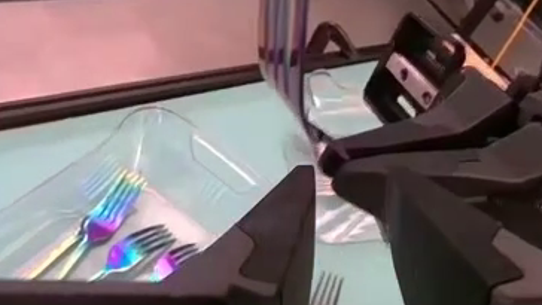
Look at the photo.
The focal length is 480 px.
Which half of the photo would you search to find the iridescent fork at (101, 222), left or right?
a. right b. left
b

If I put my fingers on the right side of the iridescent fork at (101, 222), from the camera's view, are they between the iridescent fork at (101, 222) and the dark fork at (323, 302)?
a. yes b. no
a

